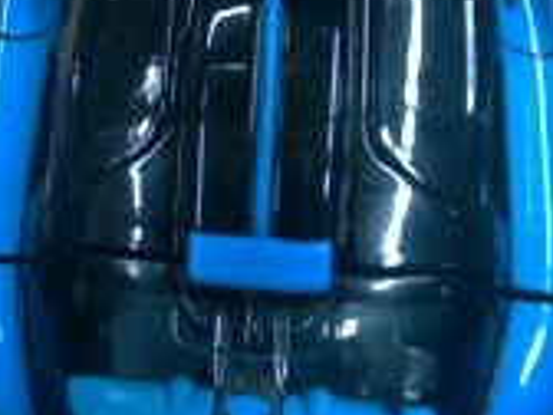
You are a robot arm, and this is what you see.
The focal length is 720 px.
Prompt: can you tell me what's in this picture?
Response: it's a close-up of a shiny black surface with a thin bar and a rectangular piece in the middle, and bright blue parts along the sides and bottom.

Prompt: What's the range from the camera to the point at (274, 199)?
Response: 2.6 inches

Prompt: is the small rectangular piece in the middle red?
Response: no, it's blue

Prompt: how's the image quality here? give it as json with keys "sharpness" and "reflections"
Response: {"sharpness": "a bit blurry", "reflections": "bright glare on the shiny surface"}

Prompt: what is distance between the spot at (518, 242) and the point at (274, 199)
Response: 0.9 inches

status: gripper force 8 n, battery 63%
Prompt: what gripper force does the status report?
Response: the gripper force is 8 n.

